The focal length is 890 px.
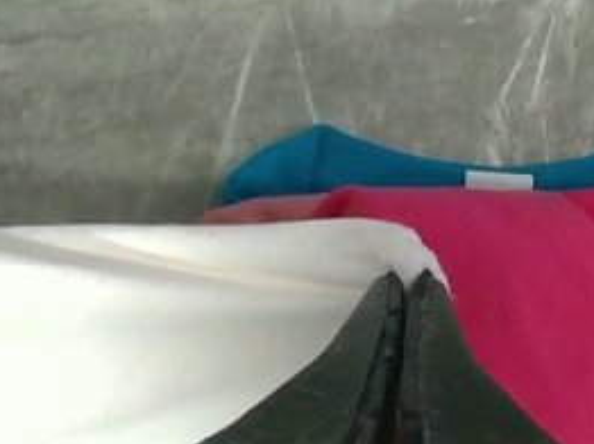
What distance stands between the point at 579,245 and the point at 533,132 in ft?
0.229

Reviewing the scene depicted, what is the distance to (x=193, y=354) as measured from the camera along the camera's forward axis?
206mm

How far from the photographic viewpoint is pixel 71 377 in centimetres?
21.5

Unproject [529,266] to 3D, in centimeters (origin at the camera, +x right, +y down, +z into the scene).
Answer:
(6.6, 1.3, 24.7)

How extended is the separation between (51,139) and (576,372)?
0.166 m

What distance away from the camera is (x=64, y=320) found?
8.20 inches

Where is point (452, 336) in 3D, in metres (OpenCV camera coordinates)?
(0.020, 0.015, 0.113)

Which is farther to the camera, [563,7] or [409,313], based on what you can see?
[563,7]

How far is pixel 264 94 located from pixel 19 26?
0.072 m

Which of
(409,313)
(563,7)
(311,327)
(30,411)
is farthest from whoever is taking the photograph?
(563,7)

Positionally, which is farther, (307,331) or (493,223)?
(493,223)

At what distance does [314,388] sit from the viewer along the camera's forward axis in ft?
0.322

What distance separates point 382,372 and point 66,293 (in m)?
0.118

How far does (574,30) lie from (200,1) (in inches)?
5.54

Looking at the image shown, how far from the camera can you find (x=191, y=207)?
28.0 cm

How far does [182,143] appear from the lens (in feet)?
0.908

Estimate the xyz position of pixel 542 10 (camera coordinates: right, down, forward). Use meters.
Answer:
(0.090, -0.078, 0.315)

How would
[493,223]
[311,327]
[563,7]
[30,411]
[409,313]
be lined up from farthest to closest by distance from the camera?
[563,7], [493,223], [30,411], [311,327], [409,313]

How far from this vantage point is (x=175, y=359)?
20.7 cm

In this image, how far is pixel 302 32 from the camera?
285 millimetres

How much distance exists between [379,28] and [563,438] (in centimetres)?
14.3

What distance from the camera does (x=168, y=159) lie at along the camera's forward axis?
0.906ft

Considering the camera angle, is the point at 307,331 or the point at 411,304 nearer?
the point at 411,304
